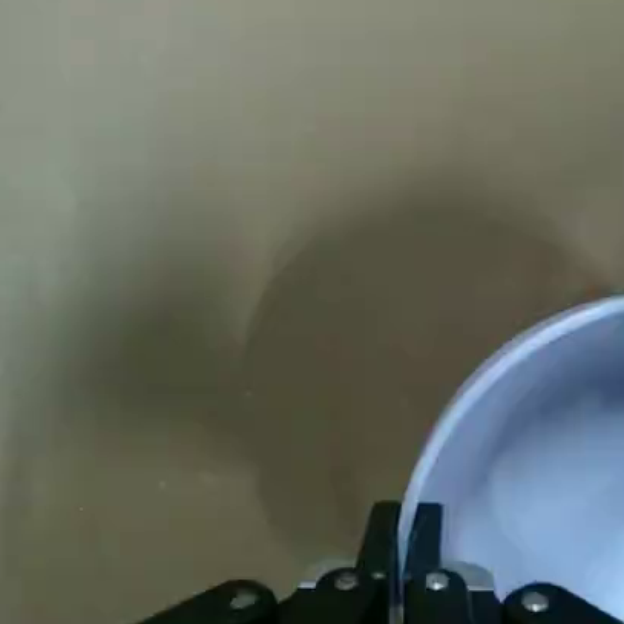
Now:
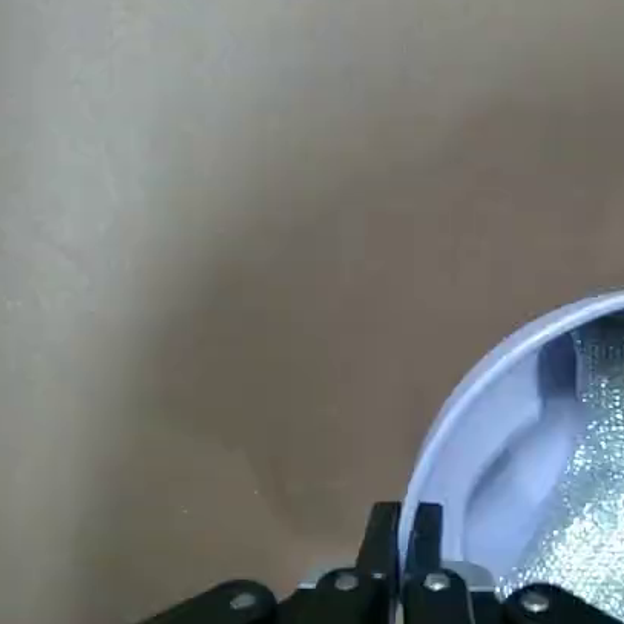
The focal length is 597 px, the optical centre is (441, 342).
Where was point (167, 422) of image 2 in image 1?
[65, 413]
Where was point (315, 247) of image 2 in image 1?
[224, 223]
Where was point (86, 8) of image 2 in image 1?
out of view
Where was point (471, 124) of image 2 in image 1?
[385, 98]
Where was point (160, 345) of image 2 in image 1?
[56, 328]
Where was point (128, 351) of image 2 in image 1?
[20, 335]
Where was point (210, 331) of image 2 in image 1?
[112, 313]
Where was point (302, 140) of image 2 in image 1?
[209, 111]
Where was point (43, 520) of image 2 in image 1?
out of view
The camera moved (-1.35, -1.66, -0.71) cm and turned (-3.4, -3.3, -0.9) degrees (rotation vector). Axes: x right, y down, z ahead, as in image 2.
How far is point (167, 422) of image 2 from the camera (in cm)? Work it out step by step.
Same point in image 1: (65, 413)
Lens distortion: small
With the camera's turn undone = (65, 413) rotated by (3.4, 3.3, 0.9) degrees = (112, 370)
Disparity in x = 112 - 167 = -55 px
Pixels from centre = 112 - 441 = -329 px
Depth = (focal length * move right - pixels from centre * move ahead) / disparity = (597 * (-1.35) - (-329) * (-0.71)) / (-55) = (-805.95 - 233.59) / (-55) = -1039.54 / (-55) = 18.9 cm
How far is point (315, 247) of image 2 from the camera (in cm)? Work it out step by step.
Same point in image 1: (224, 223)
Lens distortion: small
With the camera's turn undone = (224, 223) rotated by (3.4, 3.3, 0.9) degrees = (262, 185)
Disparity in y = 185 - 247 = -62 px
Pixels from centre = 185 - 342 = -157 px
Depth = (focal length * move down - pixels from centre * move ahead) / disparity = (597 * (-1.66) - (-157) * (-0.71)) / (-62) = (-991.02 - 111.47) / (-62) = -1102.49 / (-62) = 17.8 cm
